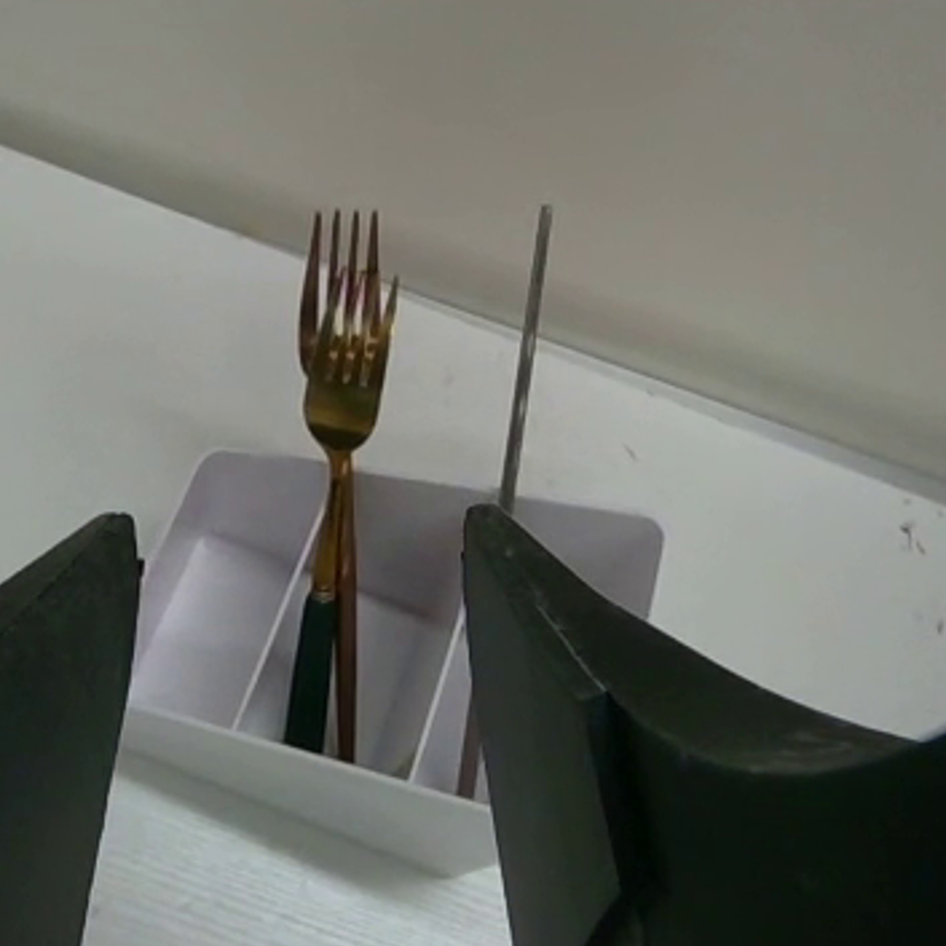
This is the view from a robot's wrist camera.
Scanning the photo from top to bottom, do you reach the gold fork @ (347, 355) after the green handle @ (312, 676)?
No
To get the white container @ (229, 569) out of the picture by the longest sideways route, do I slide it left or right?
Right
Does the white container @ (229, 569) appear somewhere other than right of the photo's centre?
Yes
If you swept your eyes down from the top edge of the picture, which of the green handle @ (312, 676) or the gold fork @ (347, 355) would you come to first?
The gold fork
